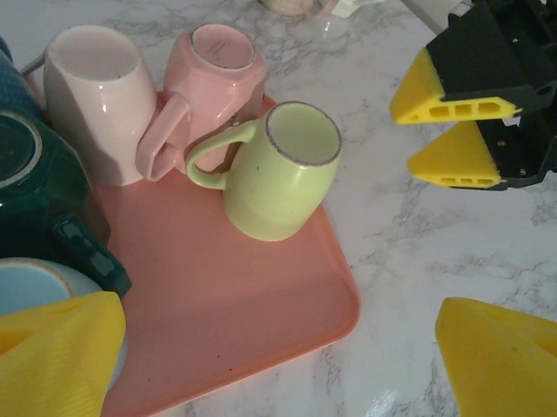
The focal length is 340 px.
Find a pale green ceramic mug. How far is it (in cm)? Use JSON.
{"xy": [277, 182], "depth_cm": 23.0}
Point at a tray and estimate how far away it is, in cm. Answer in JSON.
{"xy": [223, 304], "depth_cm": 26.8}
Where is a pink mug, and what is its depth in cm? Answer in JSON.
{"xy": [215, 74], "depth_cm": 22.8}
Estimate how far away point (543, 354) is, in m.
0.06
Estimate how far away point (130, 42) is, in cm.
22.8
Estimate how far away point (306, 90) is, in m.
0.42
